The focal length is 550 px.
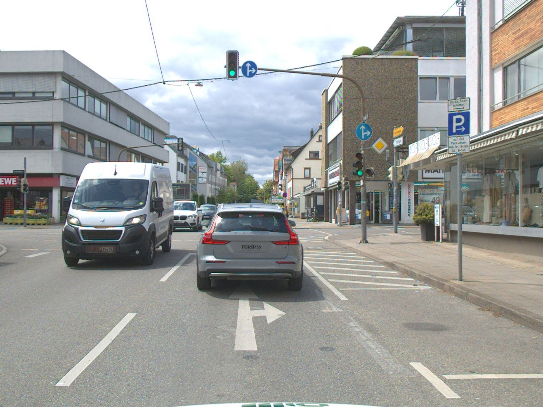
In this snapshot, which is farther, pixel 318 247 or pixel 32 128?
pixel 32 128

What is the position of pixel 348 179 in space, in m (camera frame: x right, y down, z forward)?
(5.19, -1.52, 37.07)

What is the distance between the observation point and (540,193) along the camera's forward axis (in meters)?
14.1

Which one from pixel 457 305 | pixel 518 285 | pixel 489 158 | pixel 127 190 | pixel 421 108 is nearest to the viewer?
pixel 457 305

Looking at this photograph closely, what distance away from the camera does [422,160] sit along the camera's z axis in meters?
20.2

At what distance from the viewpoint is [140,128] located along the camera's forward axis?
203 ft

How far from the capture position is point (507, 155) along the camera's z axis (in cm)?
1656

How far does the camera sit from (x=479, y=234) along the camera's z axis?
16457 mm

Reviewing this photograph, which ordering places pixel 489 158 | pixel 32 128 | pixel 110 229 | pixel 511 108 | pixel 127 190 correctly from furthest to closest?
pixel 32 128 > pixel 511 108 > pixel 489 158 > pixel 127 190 > pixel 110 229

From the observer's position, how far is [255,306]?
27.3ft

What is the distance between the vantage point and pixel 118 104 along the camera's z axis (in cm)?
5246

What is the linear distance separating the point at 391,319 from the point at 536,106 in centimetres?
1271

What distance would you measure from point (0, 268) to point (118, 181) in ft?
11.0

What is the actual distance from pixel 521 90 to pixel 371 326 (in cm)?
1455

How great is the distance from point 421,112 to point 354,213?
7.94m

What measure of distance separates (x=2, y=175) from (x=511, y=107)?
36.2 meters

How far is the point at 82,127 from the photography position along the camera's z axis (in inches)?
1728

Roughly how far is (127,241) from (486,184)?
36.1 ft

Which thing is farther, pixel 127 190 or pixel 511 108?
pixel 511 108

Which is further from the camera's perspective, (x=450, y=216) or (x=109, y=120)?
(x=109, y=120)

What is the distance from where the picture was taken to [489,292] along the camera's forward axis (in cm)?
886

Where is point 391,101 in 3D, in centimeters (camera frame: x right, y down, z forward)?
(812, -655, 3725)

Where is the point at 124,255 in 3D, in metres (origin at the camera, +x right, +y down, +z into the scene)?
(-3.48, 1.18, 12.87)
